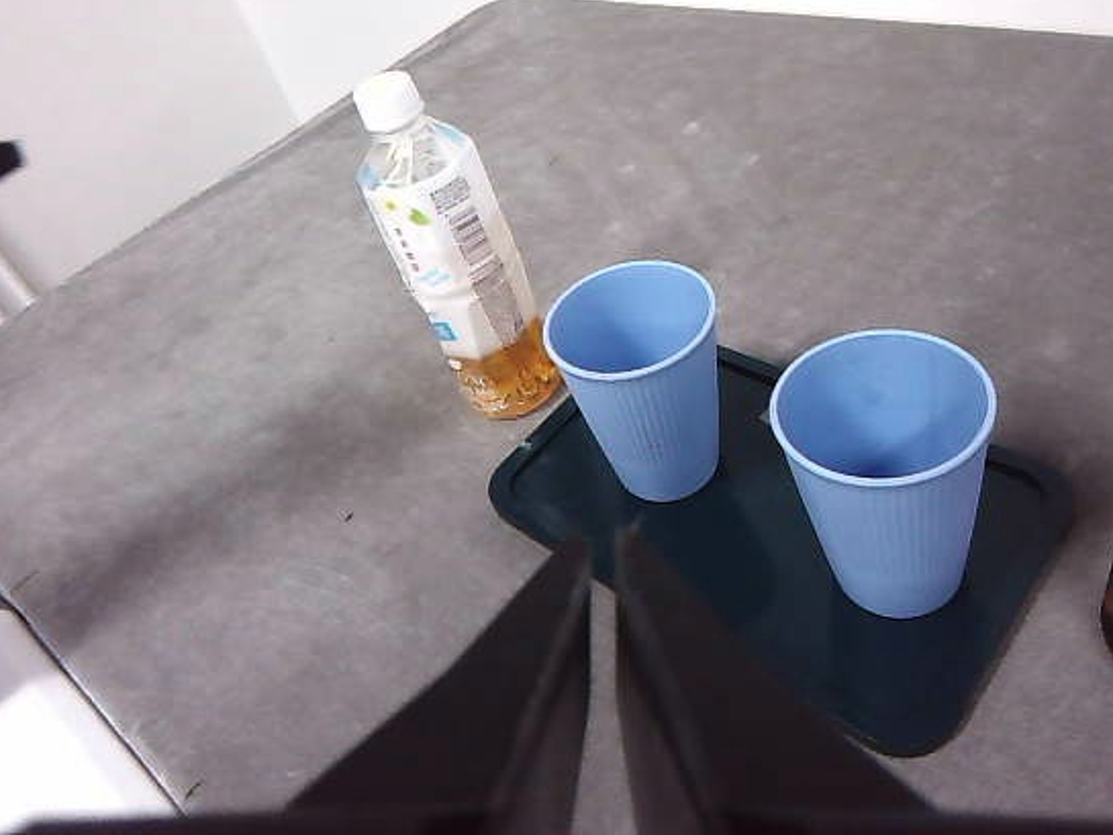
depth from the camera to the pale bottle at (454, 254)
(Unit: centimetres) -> 46.8 centimetres
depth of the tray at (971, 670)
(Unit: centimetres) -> 37.8 centimetres
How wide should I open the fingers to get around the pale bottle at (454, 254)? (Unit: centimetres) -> 6.2 centimetres
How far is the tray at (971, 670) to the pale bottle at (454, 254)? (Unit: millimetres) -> 302 millimetres
